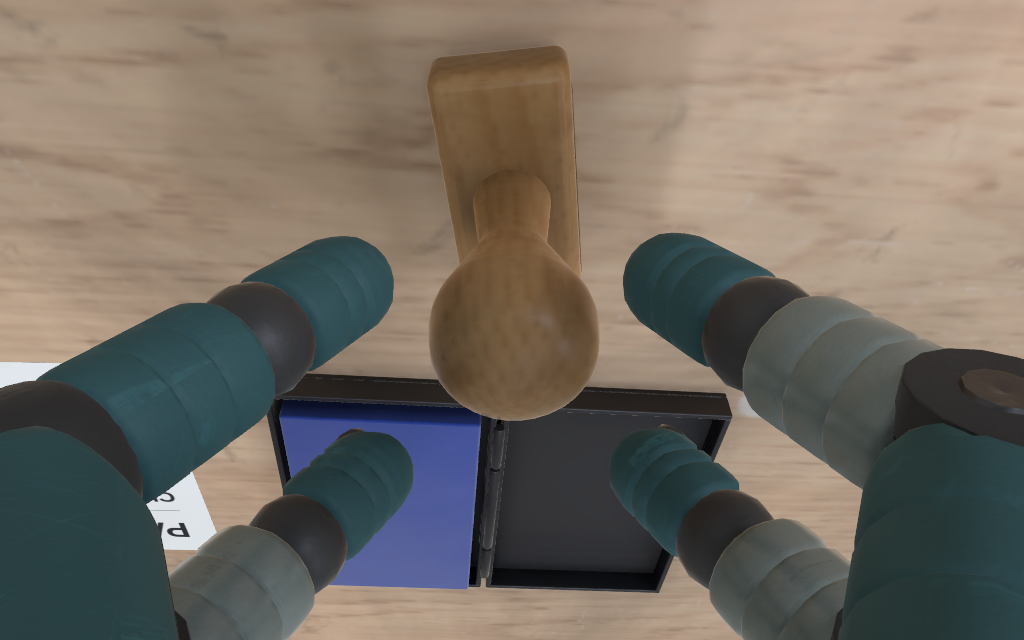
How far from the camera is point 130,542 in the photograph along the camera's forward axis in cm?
6.1

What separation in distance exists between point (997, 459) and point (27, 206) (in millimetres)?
212

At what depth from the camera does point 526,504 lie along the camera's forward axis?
27.6 cm

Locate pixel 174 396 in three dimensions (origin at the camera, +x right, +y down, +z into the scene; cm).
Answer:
(-3.7, 0.8, 8.1)

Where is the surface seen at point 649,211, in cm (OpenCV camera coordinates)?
(3.6, -2.8, 19.3)

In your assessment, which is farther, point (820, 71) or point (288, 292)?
point (820, 71)

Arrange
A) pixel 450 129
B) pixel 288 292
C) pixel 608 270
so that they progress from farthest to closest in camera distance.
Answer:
pixel 608 270
pixel 450 129
pixel 288 292

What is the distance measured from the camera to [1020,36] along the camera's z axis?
0.535 ft

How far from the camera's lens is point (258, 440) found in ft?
0.830

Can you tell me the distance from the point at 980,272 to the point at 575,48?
0.132 meters

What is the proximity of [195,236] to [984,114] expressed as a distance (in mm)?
197

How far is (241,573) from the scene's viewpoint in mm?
103

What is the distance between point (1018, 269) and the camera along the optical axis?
207 millimetres

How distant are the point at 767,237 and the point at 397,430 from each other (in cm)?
12.1

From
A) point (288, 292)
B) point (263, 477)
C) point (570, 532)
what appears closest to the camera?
point (288, 292)

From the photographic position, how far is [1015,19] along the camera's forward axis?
0.527 ft

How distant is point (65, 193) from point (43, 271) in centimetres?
2.9

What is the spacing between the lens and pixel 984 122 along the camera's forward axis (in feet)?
0.580

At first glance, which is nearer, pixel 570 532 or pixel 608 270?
pixel 608 270

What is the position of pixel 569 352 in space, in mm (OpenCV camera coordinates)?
(10, 5, 126)

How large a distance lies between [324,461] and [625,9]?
0.363 feet

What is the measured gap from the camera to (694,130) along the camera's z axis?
17.8 cm
